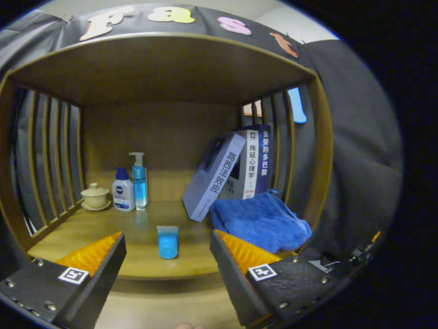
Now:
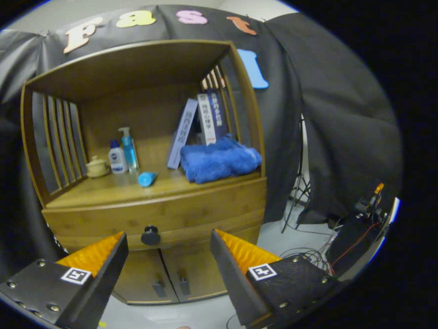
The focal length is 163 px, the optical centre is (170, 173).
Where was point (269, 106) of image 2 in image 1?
[304, 146]
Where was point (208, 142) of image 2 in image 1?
[245, 195]
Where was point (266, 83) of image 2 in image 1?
[304, 118]
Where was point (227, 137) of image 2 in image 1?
[271, 194]
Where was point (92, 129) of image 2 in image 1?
[95, 146]
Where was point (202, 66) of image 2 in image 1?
[255, 88]
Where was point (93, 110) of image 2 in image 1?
[100, 120]
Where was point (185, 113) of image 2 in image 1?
[227, 153]
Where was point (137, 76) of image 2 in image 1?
[171, 85]
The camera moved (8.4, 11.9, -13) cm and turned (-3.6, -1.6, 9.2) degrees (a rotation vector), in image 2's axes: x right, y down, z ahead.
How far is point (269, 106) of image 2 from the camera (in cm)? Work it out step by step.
In image 1: (304, 146)
Lens distortion: too large to triangulate
Depth ~ 68.6 cm
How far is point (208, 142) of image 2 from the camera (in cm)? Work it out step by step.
In image 1: (245, 195)
Lens distortion: too large to triangulate
Depth ~ 51.2 cm
